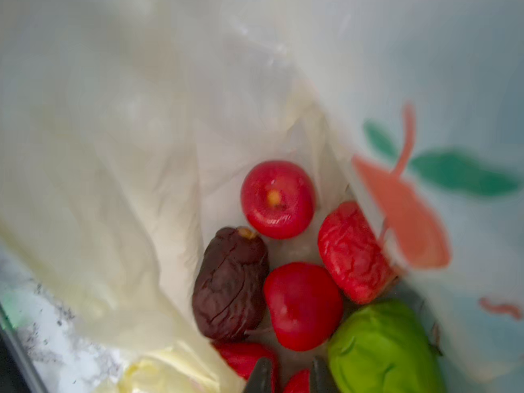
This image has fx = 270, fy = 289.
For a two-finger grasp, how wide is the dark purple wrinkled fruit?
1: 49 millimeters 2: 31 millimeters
1
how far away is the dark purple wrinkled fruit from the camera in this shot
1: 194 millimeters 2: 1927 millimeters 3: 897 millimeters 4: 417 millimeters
1
